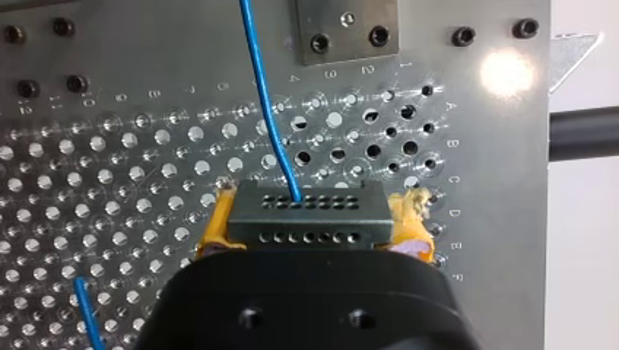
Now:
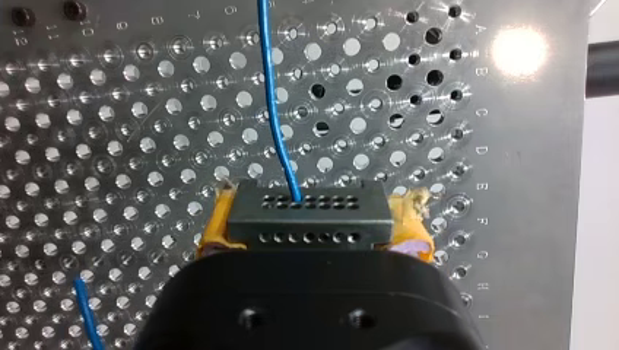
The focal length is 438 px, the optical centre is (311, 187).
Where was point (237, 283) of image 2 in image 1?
on the gripper
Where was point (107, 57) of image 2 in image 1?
[106, 126]
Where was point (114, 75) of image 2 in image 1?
[113, 141]
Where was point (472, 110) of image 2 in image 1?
[444, 175]
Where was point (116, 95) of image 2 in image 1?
[114, 160]
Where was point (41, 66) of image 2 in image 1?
[44, 133]
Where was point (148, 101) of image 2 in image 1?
[145, 166]
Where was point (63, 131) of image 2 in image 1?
[63, 192]
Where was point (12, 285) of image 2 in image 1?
[10, 334]
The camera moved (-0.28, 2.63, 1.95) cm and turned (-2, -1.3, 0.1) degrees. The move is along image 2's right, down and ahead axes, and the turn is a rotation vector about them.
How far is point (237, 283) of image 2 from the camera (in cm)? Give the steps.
Same point in image 1: it moves with the camera, so can't triangulate
Estimated depth ≈ 8.0 cm
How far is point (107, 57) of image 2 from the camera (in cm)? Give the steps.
Same point in image 1: (106, 126)
Lens distortion: small
With the camera's turn undone = (106, 126) rotated by (2, 1.3, -0.1) degrees = (117, 111)
Shift in y = 111 − 57 = 54 px
Pixels from centre = 111 − 187 = -76 px
Depth = (focal length × move down − pixels from centre × move ahead) ÷ shift = (438 × 2.63 − (-76) × 1.95) ÷ 54 = (1151.94 − (-148.2)) ÷ 54 = 1300.14 ÷ 54 = 24.1 cm
